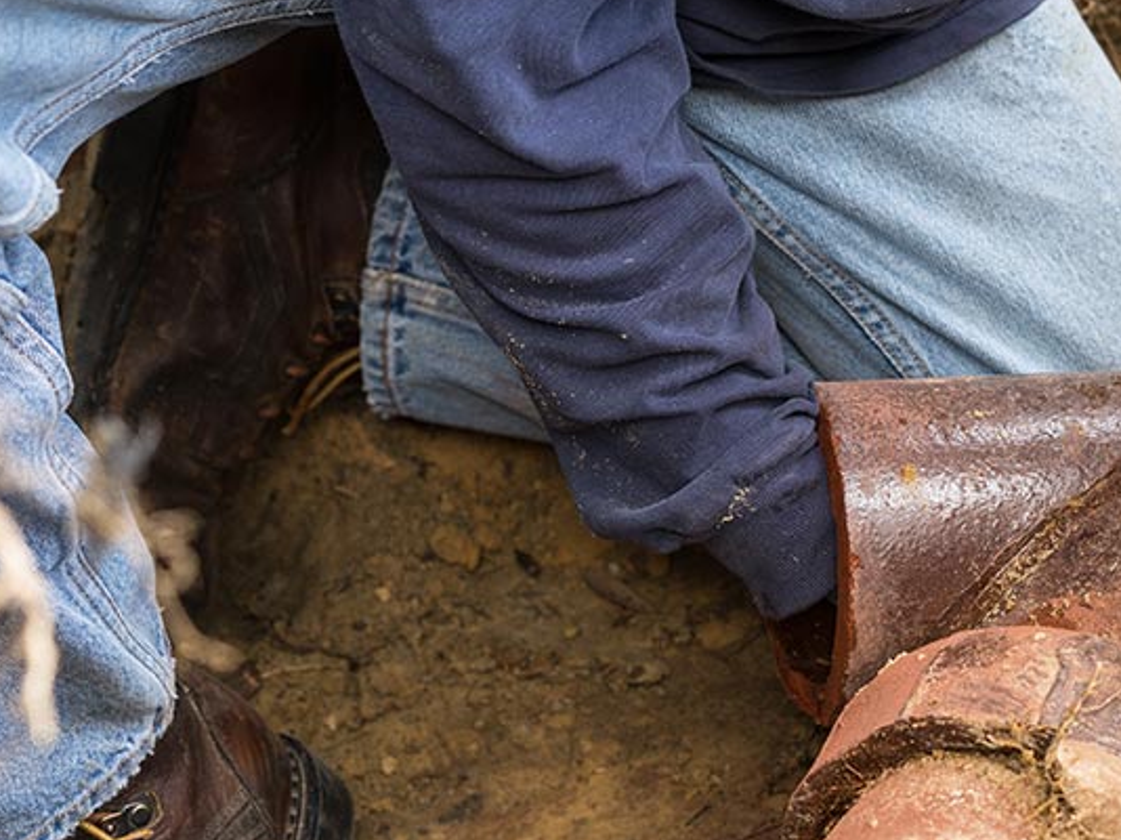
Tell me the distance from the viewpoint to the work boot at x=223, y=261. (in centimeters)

~130.0 centimeters

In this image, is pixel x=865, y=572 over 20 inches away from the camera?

yes

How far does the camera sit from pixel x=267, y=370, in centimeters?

~132.5 centimeters

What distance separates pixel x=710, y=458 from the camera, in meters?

~1.081 meters

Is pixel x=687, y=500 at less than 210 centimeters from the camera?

yes

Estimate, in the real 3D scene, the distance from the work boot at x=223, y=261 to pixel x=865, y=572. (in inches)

~16.6 inches

